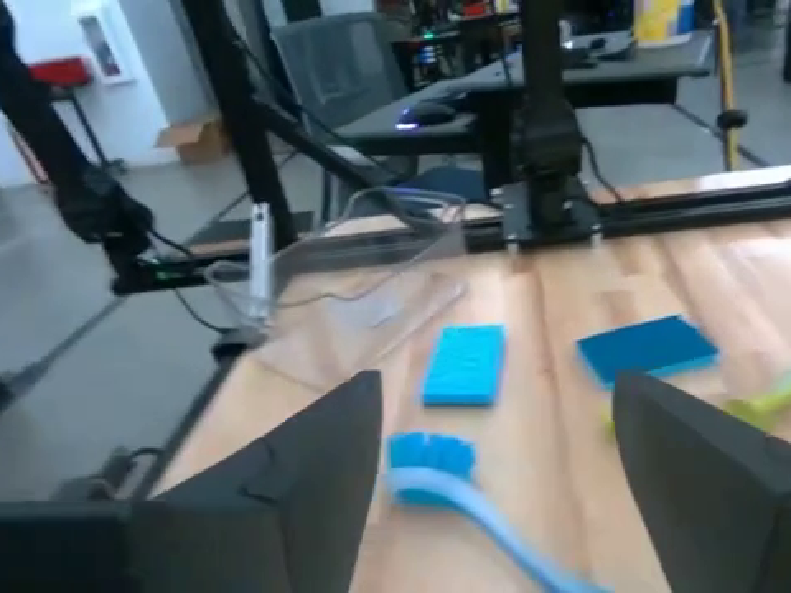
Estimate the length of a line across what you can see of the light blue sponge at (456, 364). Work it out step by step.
True span ≈ 6.5 cm
Edges: (430, 364), (501, 364)
Span in pixels = 501 - 430 = 71 px
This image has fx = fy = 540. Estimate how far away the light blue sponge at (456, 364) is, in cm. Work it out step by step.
Depth = focal length · true span / span in pixels = 540 · 6.5 / 71 = 49.4 cm
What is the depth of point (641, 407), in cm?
9.2
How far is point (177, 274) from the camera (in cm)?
77.7
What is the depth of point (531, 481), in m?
0.381
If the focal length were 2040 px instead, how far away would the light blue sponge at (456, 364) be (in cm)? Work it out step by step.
Depth = focal length · true span / span in pixels = 2040 · 6.5 / 71 = 186.8 cm
